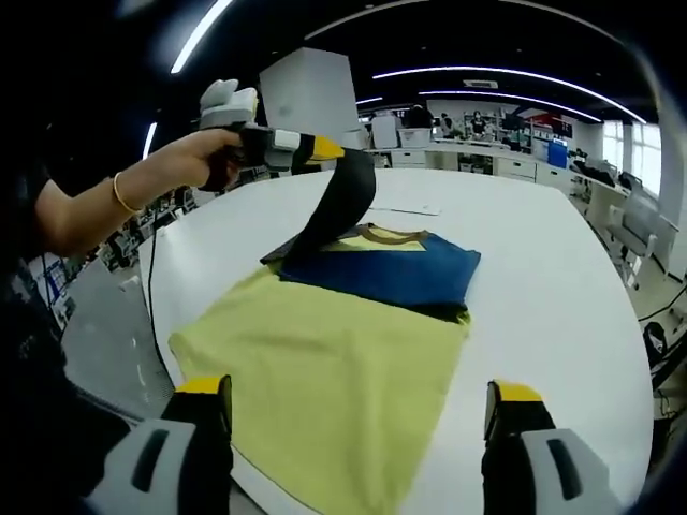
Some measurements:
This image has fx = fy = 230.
Query: Tell me which of the garment seen at (322, 370) and the surface at (380, 226) sits nearer to the lens. Reply in plain English.
Result: The garment seen at (322, 370), by the look of it.
Query: which is deeper the brown collar seen at (392, 234) or the surface at (434, 188)
Reply in plain English.
Result: That's the surface at (434, 188).
Query: How far off is the white table seen at (547, 278) from whoever took this picture? [m] Reply in plain English.
Result: It's 0.258 metres away.
Query: how far between the surface at (418, 158) and the garment seen at (322, 370)
[m] Reply in plain English.
Result: It's about 2.405 metres.
Query: As seen in the photo, which lies farther from the camera: the surface at (189, 251) or the surface at (240, 374)? Reply in plain English.
Result: The surface at (189, 251) lies farther out.
Query: Estimate how far from the lens the surface at (289, 92) is. [m] Reply in plain English.
Result: Around 2.238 metres.
Query: Looking at this photo, what's the depth of the surface at (377, 100)? [m] Reply in plain English.
Result: I'd say 5.083 metres.
Query: What's the depth to the surface at (418, 158)? [m] Reply in plain English.
Result: 2.089 metres.
